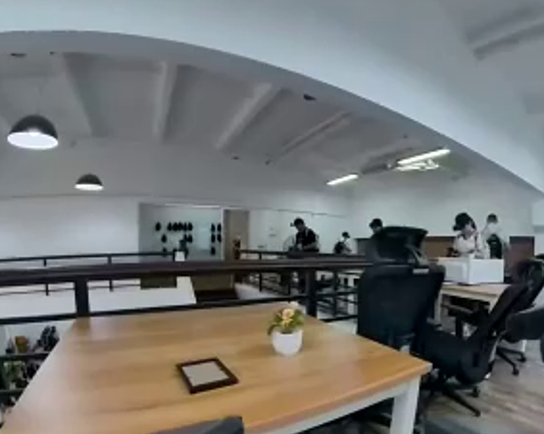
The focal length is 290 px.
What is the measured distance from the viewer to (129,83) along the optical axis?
435.5 cm

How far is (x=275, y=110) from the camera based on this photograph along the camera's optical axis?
16.546 feet

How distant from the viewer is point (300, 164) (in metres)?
6.450

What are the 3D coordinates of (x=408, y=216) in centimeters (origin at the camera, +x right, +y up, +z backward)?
(285.4, 9.9, -573.8)

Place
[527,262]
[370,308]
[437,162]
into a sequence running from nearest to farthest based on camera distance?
[370,308] → [527,262] → [437,162]

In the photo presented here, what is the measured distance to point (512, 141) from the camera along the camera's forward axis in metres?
3.108

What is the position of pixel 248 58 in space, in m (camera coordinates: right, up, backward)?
(-0.157, 0.932, -1.694)

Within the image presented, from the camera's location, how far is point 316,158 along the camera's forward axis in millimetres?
6390

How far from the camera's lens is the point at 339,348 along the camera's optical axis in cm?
82.1

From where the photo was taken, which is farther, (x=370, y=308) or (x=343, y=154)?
(x=343, y=154)

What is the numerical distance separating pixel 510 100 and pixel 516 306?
342.9 cm

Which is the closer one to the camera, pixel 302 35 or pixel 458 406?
pixel 458 406

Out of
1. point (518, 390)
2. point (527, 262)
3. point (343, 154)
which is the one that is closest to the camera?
point (527, 262)

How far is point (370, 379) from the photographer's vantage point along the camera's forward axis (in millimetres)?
594

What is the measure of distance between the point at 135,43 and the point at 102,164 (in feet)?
16.082

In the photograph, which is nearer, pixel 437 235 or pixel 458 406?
pixel 458 406

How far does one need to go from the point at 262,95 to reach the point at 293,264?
3439mm

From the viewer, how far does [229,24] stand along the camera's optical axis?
1.667 meters

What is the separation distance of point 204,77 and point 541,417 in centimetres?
538.6

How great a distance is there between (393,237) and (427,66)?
219.8cm

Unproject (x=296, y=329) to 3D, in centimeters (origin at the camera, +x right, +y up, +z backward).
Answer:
(6.6, -32.5, -79.9)

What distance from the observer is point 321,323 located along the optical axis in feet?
3.666

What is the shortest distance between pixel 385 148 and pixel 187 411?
6075 mm
